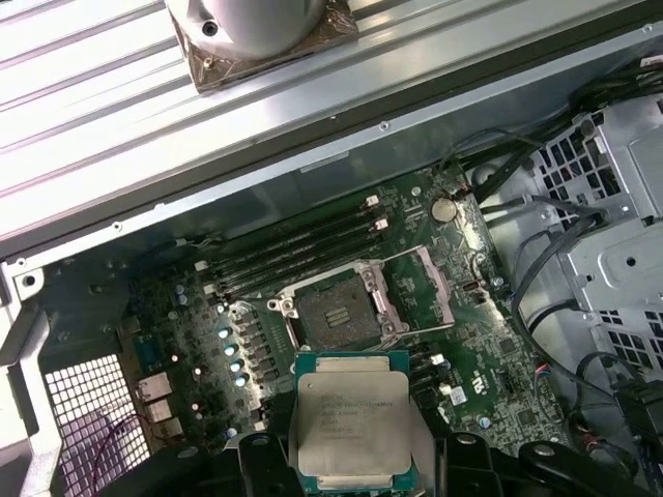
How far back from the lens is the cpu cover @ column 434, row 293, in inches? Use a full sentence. The camera sees the cpu cover @ column 434, row 293 at a depth of 13.3 inches.
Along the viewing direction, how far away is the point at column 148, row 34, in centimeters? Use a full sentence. The point at column 148, row 34 sits 39.0 centimeters from the camera.
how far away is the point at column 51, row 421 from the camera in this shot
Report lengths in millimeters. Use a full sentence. From the viewpoint of this photo, the point at column 51, row 421 is 207 millimeters away.
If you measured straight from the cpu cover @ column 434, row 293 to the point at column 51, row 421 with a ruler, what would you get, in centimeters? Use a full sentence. From the cpu cover @ column 434, row 293 to the point at column 51, row 421 it is 26.9 centimeters.
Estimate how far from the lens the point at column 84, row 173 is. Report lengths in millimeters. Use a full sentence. Relative to the camera, the point at column 84, row 173 sits at a depth of 374 millimeters.
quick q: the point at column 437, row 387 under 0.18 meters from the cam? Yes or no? No
